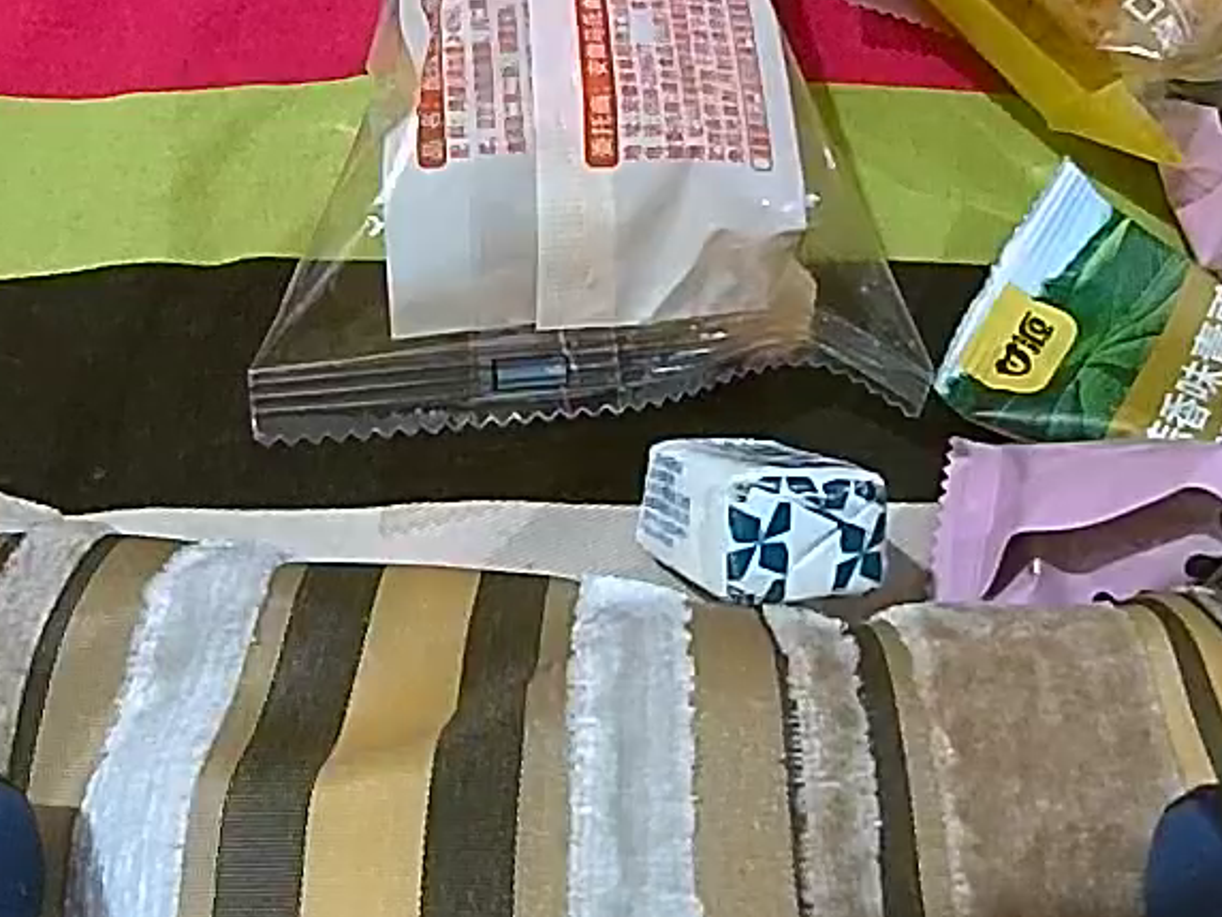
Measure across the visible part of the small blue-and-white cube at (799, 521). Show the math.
Actual size ≈ 2.8 cm
Endpoints: (639, 521), (887, 521)
Size in pixels = 887 - 639 = 248 px
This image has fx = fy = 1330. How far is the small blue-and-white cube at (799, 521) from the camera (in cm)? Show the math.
Depth = focal length × actual size / size in pixels = 1330 × 2.8 / 248 = 15.0 cm
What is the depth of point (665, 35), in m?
0.157
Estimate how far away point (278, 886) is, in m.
0.097
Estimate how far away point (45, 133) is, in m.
0.213
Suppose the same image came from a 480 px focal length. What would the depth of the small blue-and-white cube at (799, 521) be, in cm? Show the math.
Depth = focal length × actual size / size in pixels = 480 × 2.8 / 248 = 5.4 cm
